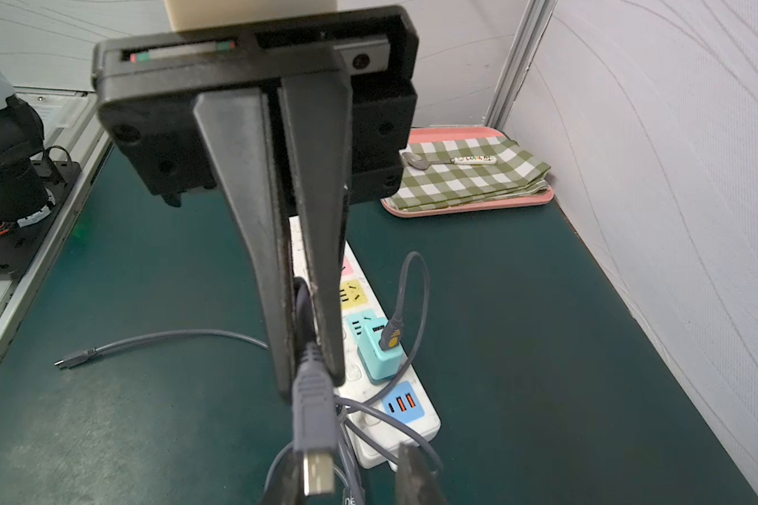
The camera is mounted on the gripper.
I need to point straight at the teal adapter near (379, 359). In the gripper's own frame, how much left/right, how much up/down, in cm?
Right: 2.8 cm and down: 15.0 cm
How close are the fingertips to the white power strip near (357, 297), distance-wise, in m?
0.352 m
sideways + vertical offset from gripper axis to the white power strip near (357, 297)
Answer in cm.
Right: 1.0 cm and down: 15.5 cm
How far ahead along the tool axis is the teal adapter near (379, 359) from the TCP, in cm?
21.1 cm
